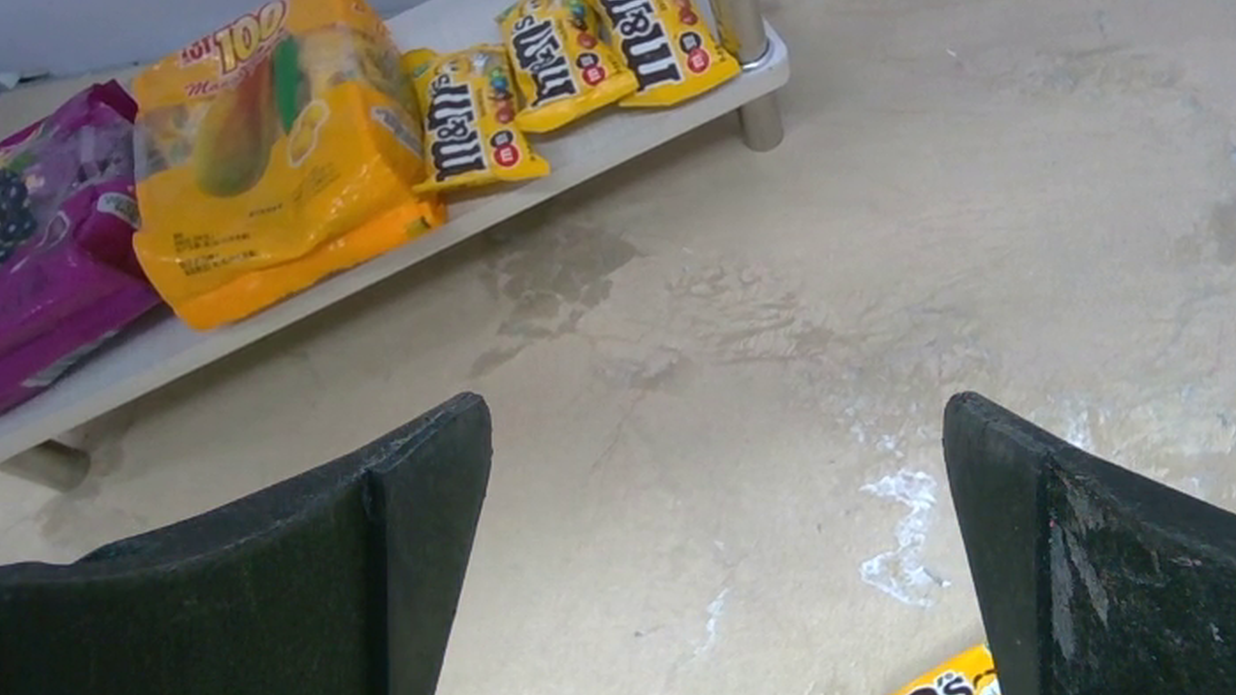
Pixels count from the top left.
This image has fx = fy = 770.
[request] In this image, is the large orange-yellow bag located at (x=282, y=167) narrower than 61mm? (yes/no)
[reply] No
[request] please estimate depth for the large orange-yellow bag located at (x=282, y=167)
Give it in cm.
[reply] 37.5cm
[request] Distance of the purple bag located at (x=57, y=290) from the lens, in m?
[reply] 0.347m
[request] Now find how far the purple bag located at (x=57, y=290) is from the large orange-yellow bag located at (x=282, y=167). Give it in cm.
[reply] 11.1cm
